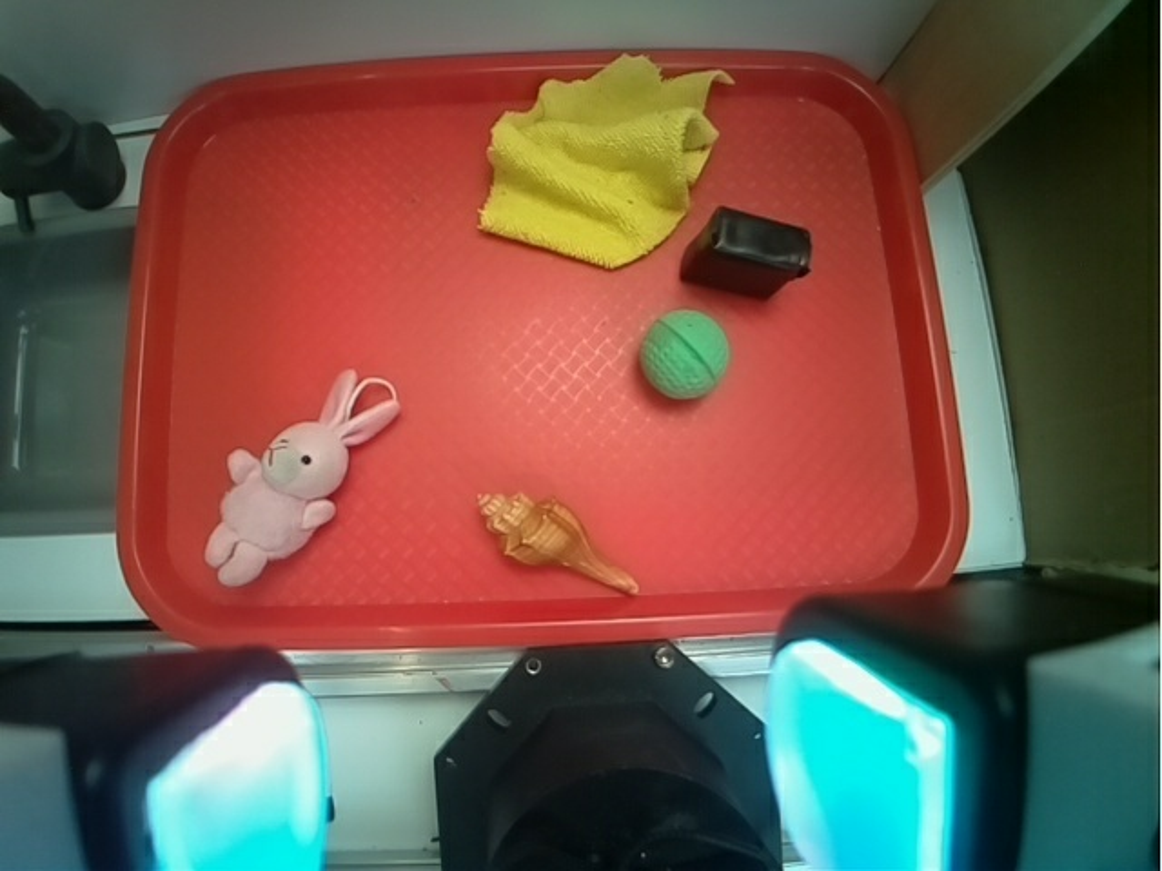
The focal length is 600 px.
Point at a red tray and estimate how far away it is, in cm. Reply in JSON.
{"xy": [182, 218], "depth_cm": 30.2}
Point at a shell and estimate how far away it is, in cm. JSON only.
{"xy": [554, 541], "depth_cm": 26.7}
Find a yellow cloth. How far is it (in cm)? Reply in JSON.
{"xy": [600, 166], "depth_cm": 30.5}
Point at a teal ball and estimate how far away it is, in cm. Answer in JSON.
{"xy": [685, 354], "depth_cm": 27.2}
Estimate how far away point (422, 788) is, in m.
0.277
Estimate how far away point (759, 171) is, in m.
0.314
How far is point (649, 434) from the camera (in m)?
0.298
